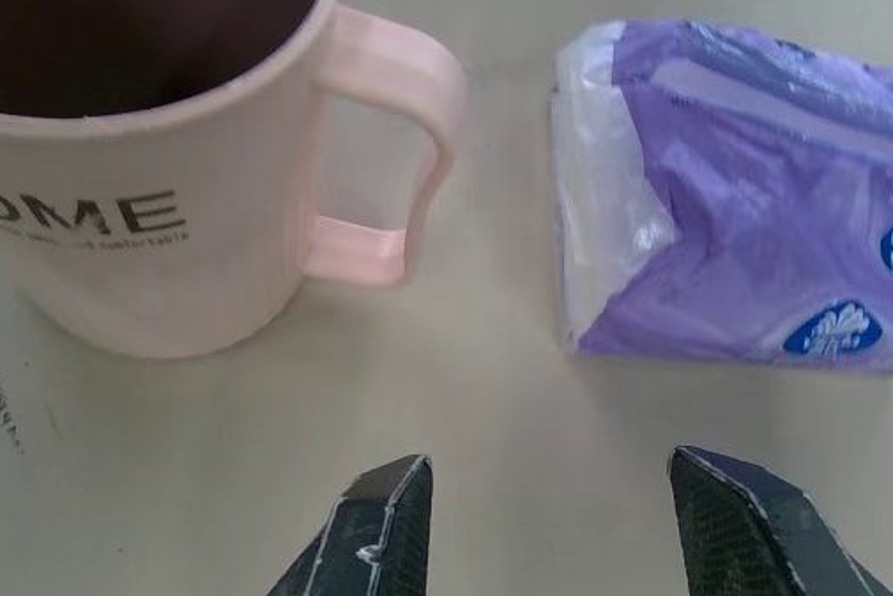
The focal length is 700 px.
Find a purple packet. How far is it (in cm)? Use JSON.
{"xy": [791, 223], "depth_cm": 17.0}
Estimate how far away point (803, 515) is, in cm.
7.2
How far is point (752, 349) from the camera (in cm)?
19.1
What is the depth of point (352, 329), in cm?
18.7
